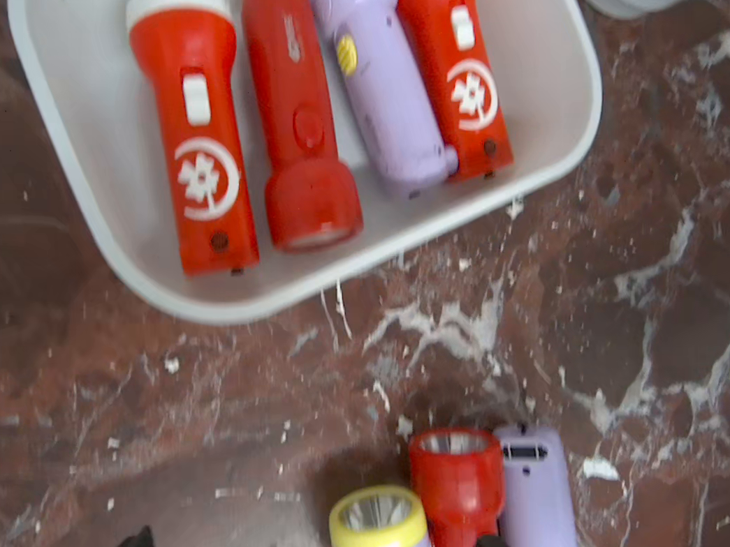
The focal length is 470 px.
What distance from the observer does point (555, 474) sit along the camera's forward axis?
24.7cm

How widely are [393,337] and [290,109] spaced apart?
0.12 meters

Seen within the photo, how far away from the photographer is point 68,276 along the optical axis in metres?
0.21

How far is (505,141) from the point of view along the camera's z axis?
268 millimetres

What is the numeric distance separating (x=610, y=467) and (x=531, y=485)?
0.09 meters

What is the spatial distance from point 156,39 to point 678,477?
0.38m

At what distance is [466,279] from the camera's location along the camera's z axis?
285 mm

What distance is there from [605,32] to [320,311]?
0.28m

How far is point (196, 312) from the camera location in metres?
0.17

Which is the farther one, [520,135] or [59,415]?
[520,135]

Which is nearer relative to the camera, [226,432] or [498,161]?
[226,432]

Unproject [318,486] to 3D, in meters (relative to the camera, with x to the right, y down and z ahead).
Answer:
(-0.025, 0.103, 0.236)

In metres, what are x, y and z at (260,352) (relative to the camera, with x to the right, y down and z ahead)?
(-0.055, 0.039, 0.235)

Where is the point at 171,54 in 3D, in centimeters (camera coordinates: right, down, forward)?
(-8.4, -8.8, 19.8)

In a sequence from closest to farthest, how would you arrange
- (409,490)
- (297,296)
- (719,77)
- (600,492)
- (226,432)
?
(297,296) < (226,432) < (409,490) < (600,492) < (719,77)

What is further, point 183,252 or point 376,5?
point 376,5

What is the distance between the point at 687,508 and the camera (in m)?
0.32

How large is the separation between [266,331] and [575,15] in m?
0.21

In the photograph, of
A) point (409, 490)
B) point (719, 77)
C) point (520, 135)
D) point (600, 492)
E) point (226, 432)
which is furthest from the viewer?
point (719, 77)

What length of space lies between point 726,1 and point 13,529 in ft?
1.85

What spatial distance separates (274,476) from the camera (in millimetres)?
229

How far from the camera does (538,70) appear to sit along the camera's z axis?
0.27 m

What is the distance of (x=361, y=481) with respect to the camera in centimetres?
24.6
